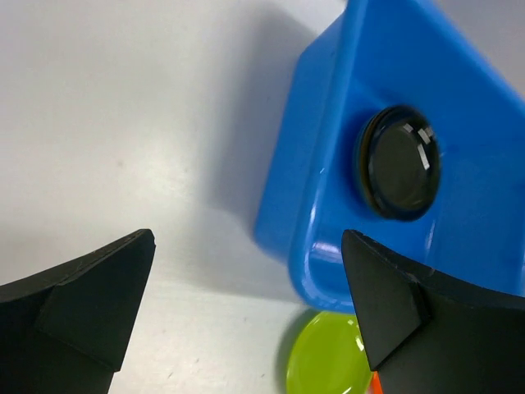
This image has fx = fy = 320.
side shift to align with the green plate located at (326, 363): Right: 0.085m.
the green plate located at (326, 363) depth along approach from the gripper tips: 0.014m.
